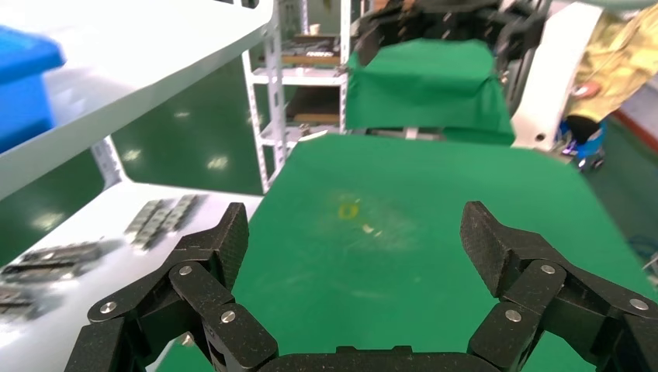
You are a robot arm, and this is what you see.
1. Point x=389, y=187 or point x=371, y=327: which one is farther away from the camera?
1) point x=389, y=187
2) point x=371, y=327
1)
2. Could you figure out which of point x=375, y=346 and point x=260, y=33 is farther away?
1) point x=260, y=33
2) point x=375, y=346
1)
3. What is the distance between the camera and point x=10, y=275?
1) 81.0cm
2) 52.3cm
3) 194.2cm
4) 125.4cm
2)
